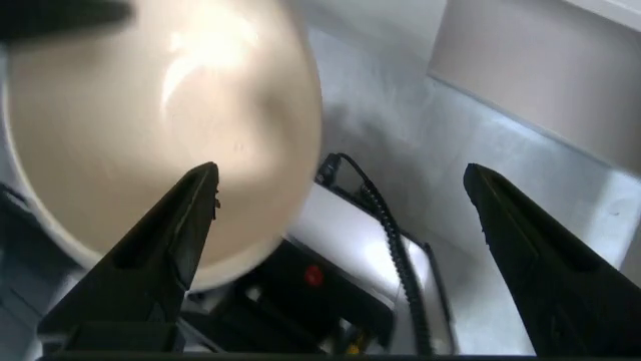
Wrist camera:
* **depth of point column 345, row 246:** 0.471 meters
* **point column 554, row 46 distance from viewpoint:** 0.510 meters
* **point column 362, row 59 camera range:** 0.697 meters
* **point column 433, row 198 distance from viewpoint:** 0.667 meters
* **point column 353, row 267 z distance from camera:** 0.472 meters
